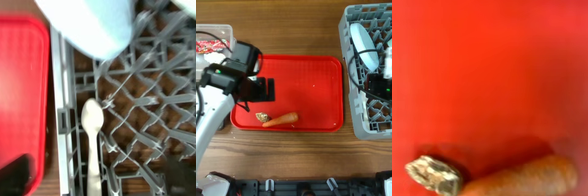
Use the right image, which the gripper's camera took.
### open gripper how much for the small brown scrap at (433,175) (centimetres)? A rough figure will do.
Approximately 3 cm.

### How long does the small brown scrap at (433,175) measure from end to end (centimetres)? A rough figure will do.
Approximately 5 cm.

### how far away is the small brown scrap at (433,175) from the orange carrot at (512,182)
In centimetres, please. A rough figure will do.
Approximately 7 cm.

